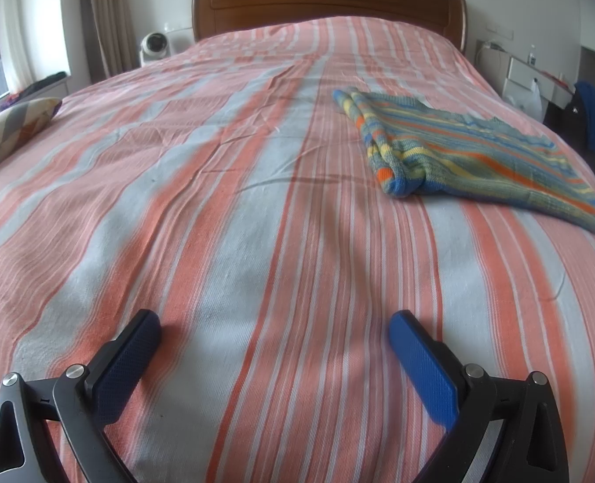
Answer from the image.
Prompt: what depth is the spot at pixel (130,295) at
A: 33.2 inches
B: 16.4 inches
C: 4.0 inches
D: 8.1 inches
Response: C

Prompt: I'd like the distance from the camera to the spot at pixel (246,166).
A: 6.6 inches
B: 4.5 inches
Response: A

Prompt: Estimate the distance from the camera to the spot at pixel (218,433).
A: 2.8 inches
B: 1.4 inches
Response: A

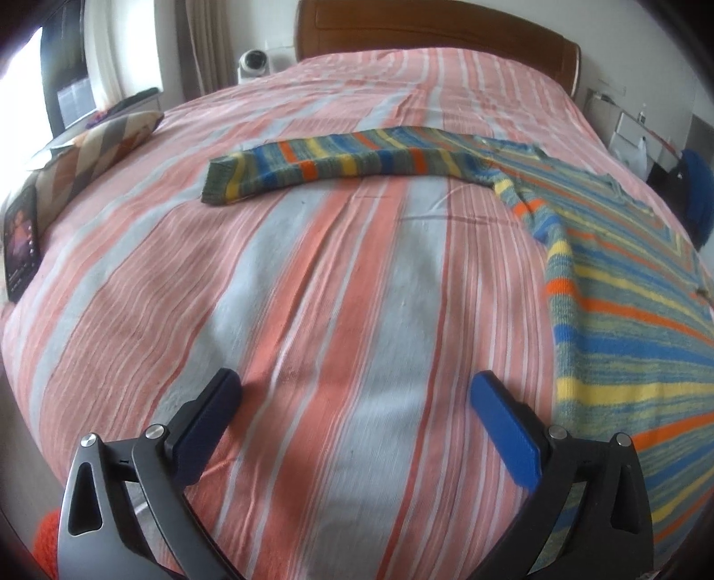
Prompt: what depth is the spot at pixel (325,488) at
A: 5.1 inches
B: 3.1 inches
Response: B

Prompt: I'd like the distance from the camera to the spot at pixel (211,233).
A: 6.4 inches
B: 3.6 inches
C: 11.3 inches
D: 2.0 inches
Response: A

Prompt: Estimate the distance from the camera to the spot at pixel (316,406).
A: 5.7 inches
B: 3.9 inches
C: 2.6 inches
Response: B

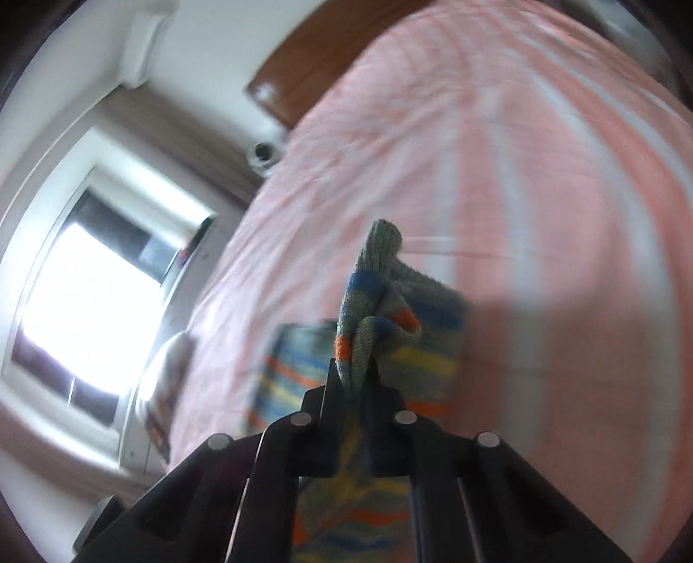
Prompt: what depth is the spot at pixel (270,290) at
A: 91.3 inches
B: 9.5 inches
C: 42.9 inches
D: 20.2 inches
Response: D

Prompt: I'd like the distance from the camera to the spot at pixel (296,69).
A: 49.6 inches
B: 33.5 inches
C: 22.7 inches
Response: A

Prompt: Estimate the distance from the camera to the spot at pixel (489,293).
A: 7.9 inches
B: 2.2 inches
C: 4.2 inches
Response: A

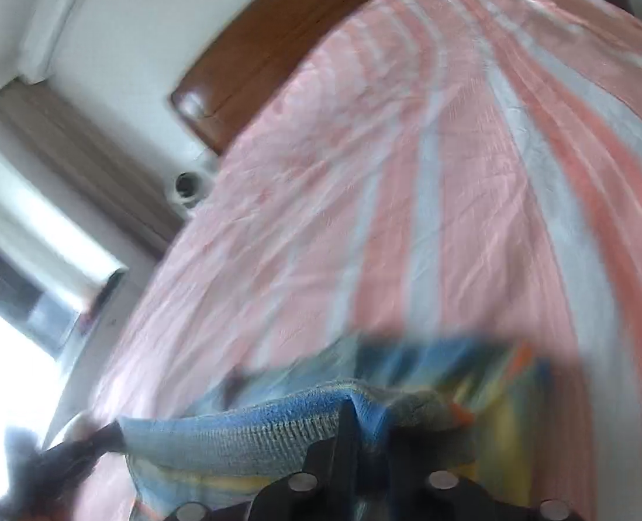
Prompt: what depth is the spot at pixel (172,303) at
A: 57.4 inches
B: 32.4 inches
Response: B

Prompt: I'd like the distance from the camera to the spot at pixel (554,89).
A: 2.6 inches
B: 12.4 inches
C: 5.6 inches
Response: B

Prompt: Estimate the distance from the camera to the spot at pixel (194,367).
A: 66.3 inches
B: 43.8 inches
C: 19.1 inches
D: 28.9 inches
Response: C

